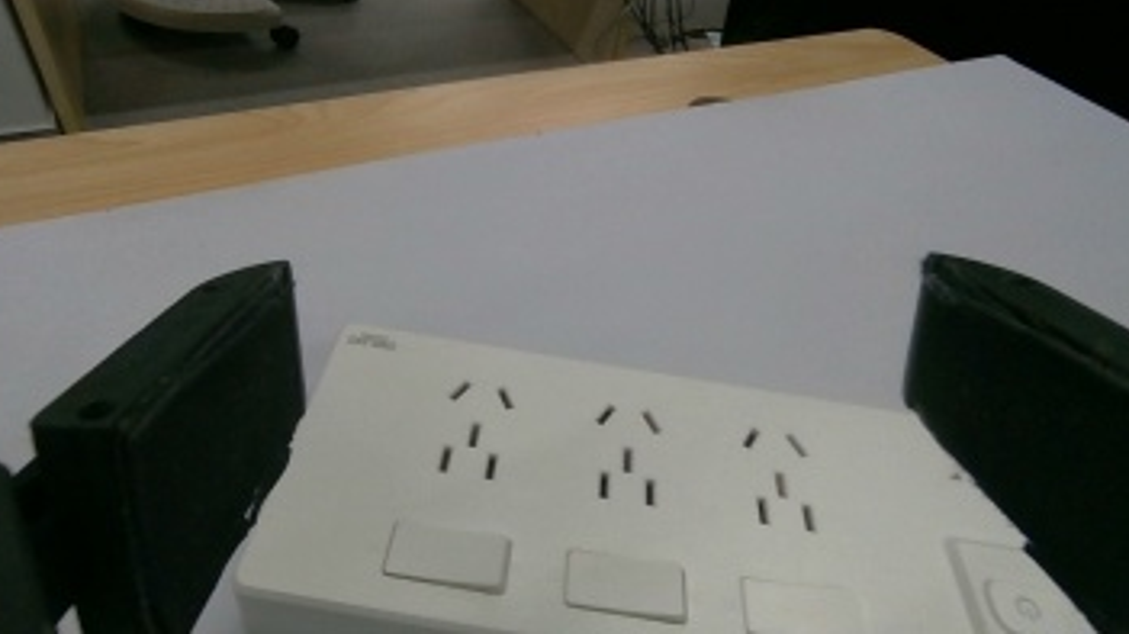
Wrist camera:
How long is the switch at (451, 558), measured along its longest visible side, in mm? Somewhere around 30 mm.
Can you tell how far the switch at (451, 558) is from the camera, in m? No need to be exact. Roughly 0.17 m from the viewpoint.
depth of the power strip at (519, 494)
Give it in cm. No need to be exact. 19 cm from the camera.
